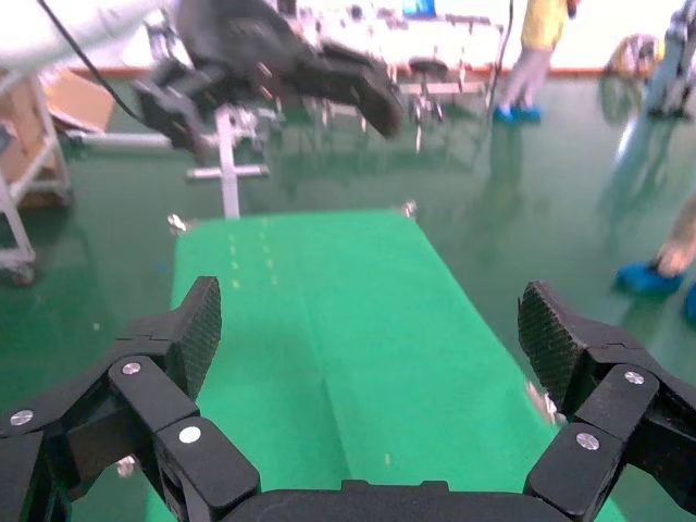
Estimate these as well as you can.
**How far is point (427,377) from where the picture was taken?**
797 mm.

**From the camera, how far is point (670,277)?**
1934 mm.

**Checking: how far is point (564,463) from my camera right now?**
78 mm.

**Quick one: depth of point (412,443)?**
696 mm.

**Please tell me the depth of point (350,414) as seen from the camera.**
742 mm.

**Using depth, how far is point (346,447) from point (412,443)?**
98 mm.

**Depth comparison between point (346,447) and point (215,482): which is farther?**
Point (346,447).

